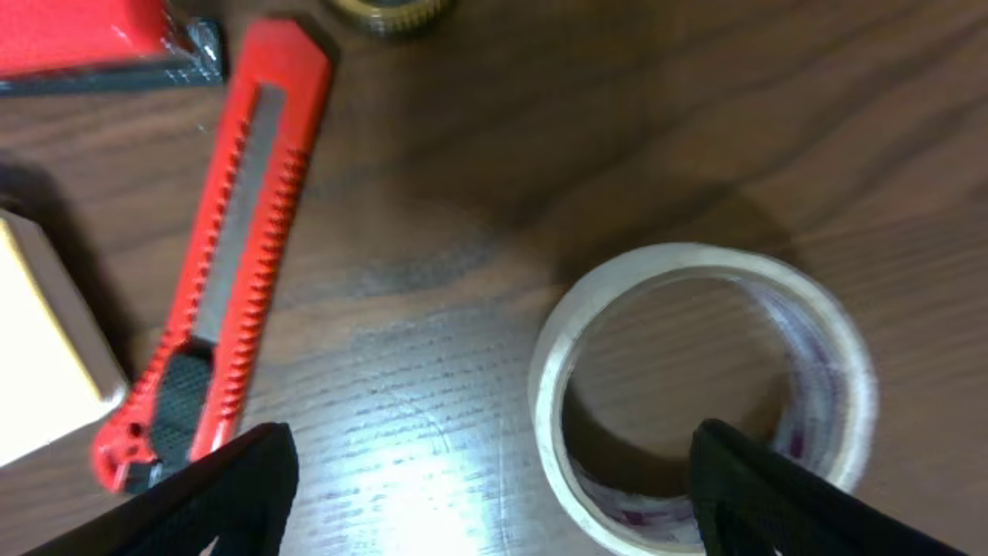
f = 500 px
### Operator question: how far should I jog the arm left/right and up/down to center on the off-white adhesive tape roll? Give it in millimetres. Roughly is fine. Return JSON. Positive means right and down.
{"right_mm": 45, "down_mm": 57}

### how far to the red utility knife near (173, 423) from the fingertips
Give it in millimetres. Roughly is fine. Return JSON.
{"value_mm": 106}

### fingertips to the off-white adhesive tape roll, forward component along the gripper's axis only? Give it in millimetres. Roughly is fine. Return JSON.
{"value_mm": 31}

